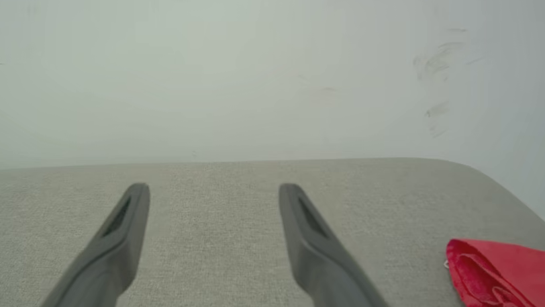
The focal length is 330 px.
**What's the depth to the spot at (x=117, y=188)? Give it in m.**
0.44 m

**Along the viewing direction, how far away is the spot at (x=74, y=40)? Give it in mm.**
588 mm

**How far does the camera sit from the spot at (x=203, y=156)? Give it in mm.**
705 mm

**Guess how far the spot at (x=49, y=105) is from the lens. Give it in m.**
0.63 m

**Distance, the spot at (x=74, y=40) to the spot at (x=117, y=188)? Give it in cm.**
35 cm

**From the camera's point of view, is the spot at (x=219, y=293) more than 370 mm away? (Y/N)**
N

